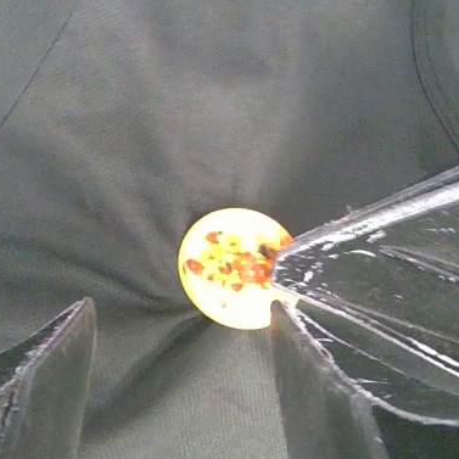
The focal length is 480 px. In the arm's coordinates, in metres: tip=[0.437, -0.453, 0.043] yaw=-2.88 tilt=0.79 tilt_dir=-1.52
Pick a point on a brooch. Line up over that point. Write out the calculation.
Brooch: at (234, 269)
Spot straight below the gripper: (169, 297)
Gap right in the image ≈ 0.022 m
Gap up in the image ≈ 0.011 m
Image right, in the arm's axes = (cos(yaw), sin(yaw)) = (cos(-2.88), sin(-2.88)) = (-0.966, -0.259)
Image up, in the arm's axes = (-sin(yaw), cos(yaw)) = (0.259, -0.966)
Move = gap right · image right + gap up · image up = 0.022 · (-0.966, -0.259) + 0.011 · (0.259, -0.966) = (-0.018, -0.016) m
Goal = tip + move = (0.437, -0.453) + (-0.018, -0.016) = (0.419, -0.469) m
Length of the move = √((-0.018)² + (-0.016)²) = 0.024 m
Lined up already (within 0.02 m)? 0.024 ≥ 0.02, so no
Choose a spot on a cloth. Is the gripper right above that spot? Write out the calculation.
Cloth: at (160, 105)
Spot straight below the gripper: (169, 297)
Gap right in the image ≈ -0.003 m
Gap up in the image ≈ 0.067 m
Image right, in the arm's axes = (cos(yaw), sin(yaw)) = (cos(-2.88), sin(-2.88)) = (-0.966, -0.259)
Image up, in the arm's axes = (-sin(yaw), cos(yaw)) = (0.259, -0.966)
Move = gap right · image right + gap up · image up = -0.003 · (-0.966, -0.259) + 0.067 · (0.259, -0.966) = (0.020, -0.064) m
Goal = tip + move = (0.437, -0.453) + (0.020, -0.064) = (0.457, -0.517) m
Length of the move = √(0.020² + (-0.064)²) = 0.067 m
Lined up (within 0.02 m)? 0.067 ≥ 0.02, so no
